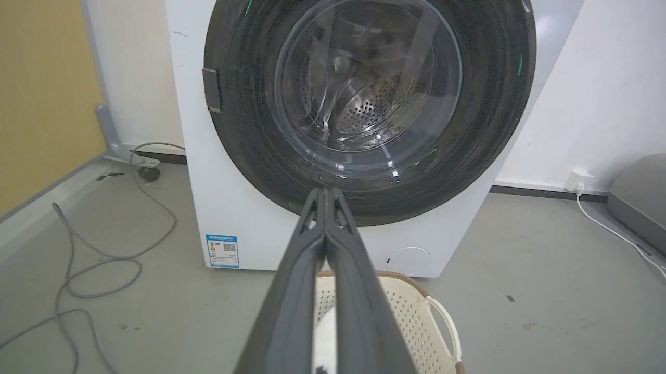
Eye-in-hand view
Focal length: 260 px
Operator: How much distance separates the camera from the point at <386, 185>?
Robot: 49.0 cm
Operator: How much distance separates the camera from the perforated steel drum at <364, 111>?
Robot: 48.1 cm
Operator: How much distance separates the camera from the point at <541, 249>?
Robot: 87.6 cm
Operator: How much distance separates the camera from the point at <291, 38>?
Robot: 38.0 cm
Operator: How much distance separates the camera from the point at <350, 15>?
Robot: 37.7 cm
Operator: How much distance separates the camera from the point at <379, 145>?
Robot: 51.2 cm
